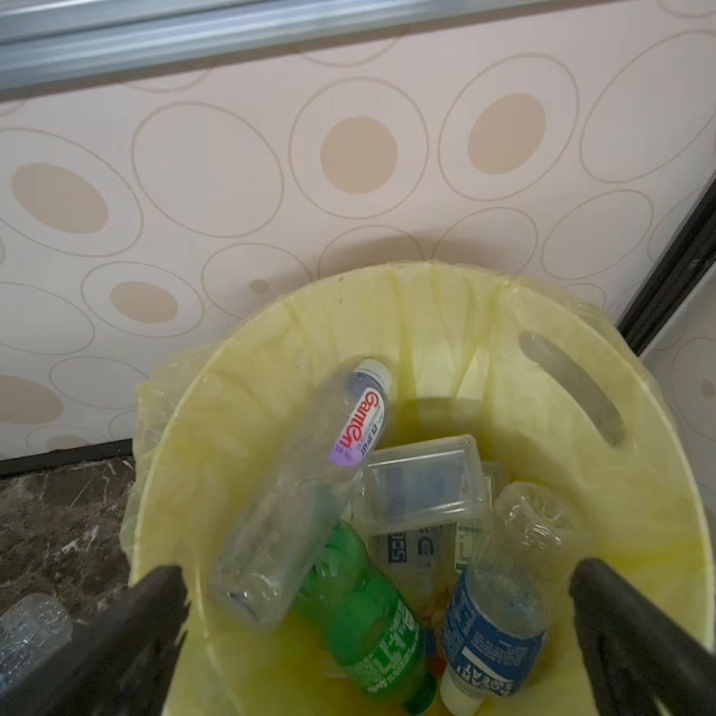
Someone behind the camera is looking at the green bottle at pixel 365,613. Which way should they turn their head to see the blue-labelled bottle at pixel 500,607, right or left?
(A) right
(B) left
A
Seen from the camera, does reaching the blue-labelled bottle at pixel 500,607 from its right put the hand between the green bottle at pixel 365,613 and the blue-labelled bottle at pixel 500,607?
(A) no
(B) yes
A
